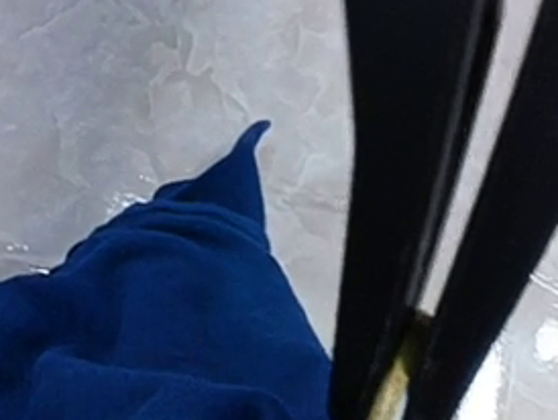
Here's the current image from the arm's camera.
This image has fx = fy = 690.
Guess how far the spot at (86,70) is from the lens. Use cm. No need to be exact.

27

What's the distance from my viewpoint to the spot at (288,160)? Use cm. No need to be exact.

26

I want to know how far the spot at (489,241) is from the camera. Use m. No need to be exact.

0.07

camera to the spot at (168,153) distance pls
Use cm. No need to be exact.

26

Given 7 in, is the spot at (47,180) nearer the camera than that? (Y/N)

N

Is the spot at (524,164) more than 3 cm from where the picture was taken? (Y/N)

Y

